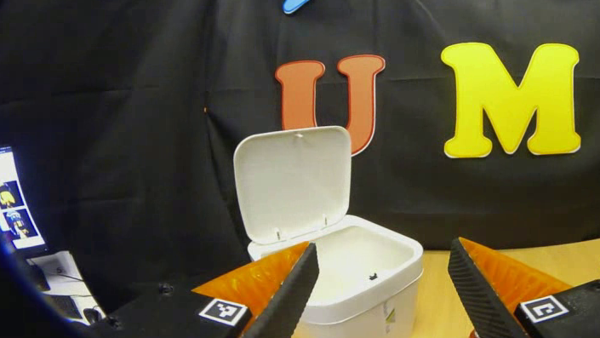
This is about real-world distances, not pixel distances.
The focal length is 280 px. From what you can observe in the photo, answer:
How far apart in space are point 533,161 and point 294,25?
77.2 cm

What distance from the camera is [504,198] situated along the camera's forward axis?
0.51m

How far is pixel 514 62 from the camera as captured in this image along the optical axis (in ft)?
1.36

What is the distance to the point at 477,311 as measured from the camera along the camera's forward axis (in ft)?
0.27

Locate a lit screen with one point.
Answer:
[12, 202]

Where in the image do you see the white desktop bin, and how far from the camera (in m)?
(357,322), 0.287 m

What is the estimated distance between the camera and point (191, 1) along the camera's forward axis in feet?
2.38

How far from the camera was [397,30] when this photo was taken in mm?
549

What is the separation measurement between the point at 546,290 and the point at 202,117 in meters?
0.93

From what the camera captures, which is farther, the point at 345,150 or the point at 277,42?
the point at 277,42

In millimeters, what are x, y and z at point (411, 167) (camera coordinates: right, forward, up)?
(266, 615, 1)

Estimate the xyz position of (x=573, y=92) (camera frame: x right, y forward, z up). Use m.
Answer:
(0.588, 0.348, 0.179)

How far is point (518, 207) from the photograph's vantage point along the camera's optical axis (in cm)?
50.0

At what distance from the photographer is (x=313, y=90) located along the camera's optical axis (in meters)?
0.70

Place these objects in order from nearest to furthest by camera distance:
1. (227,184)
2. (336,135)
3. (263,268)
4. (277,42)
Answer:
(263,268) < (336,135) < (277,42) < (227,184)

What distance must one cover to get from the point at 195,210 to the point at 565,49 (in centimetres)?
117.7

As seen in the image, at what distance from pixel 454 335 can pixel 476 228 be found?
32.9cm

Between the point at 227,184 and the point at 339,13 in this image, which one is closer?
the point at 339,13

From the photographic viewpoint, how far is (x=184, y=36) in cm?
75.4
